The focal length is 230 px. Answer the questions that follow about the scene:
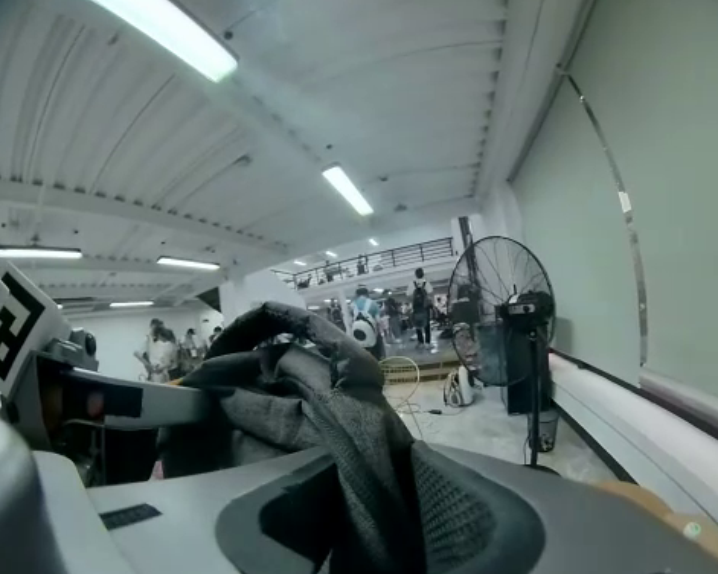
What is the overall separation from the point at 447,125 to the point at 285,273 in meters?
4.037

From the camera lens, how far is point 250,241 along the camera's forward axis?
14.631 ft

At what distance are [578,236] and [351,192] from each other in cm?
253.4

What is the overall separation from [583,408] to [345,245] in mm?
4745

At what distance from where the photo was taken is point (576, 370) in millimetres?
1656

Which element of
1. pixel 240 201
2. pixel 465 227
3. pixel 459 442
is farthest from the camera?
pixel 465 227

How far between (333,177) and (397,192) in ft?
5.443

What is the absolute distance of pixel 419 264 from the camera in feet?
15.657

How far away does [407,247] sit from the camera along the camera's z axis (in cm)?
486.0

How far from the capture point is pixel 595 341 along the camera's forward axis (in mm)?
1386

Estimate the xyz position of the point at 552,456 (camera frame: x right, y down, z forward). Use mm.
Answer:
(1553, 1298, 1164)

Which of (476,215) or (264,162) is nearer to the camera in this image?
(264,162)

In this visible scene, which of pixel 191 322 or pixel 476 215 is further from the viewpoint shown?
pixel 191 322

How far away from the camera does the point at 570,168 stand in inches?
58.82

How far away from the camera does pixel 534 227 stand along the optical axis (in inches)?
98.70

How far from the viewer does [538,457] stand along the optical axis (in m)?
1.220

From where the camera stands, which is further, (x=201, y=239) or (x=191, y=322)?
(x=191, y=322)

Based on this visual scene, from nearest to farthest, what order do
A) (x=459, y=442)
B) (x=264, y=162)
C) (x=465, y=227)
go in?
1. (x=459, y=442)
2. (x=264, y=162)
3. (x=465, y=227)

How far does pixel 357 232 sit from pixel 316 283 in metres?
1.376

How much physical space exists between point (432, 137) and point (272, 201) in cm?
242.4

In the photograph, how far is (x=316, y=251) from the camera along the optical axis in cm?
493.7

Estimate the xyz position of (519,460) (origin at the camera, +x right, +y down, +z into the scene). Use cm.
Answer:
(127.0, 133.9, 125.2)

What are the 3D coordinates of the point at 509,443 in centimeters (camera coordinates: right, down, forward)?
(133.7, 135.2, 149.3)
